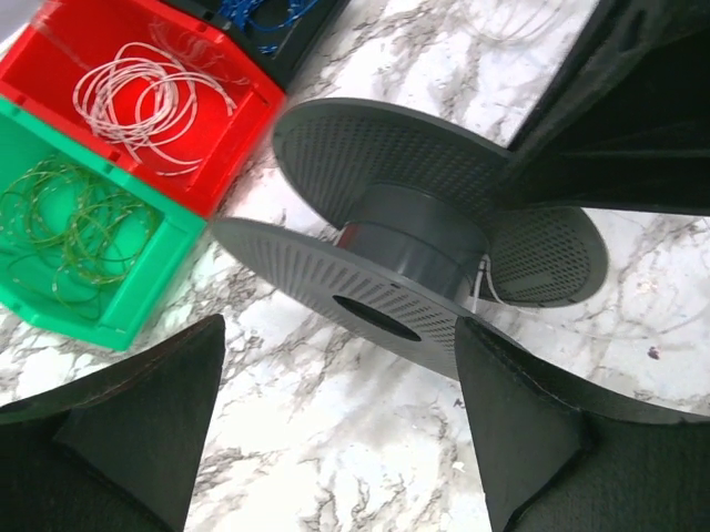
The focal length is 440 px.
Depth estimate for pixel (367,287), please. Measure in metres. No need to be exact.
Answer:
0.17 m
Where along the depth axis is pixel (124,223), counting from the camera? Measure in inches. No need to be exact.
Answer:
15 in
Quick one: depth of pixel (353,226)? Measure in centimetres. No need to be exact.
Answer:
23 cm
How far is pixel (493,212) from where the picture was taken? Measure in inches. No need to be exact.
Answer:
8 in
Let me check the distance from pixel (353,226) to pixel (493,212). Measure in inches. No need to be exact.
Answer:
3 in
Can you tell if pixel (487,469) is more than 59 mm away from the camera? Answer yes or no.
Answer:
yes
